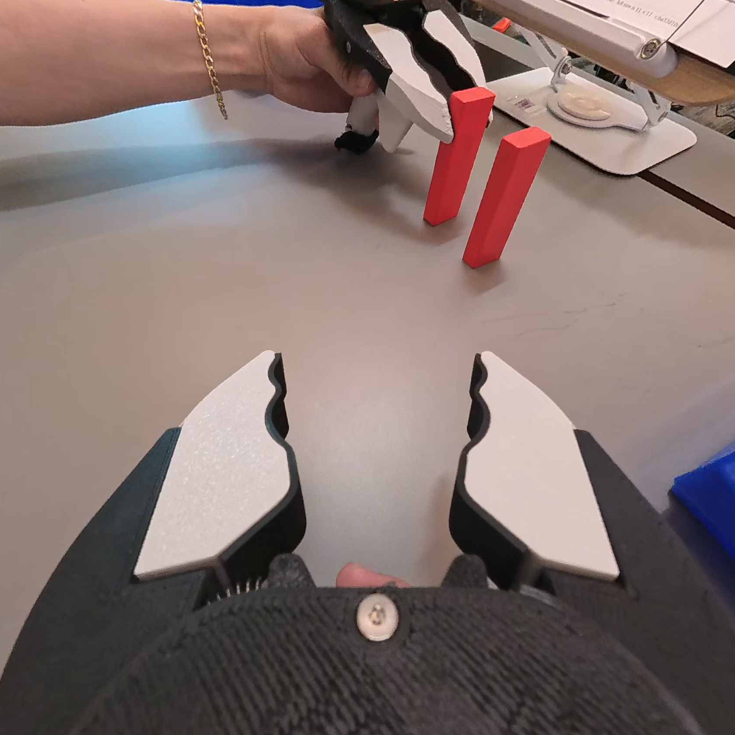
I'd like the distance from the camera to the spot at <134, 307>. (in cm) 24.4 centimetres.
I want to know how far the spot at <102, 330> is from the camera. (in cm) 23.3 centimetres.
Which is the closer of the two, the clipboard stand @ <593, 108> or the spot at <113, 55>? The spot at <113, 55>.
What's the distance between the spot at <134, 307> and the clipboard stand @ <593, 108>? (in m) 0.517 metres.
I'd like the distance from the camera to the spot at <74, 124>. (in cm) 36.4 centimetres.
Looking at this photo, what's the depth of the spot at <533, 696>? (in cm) 4.1 centimetres.
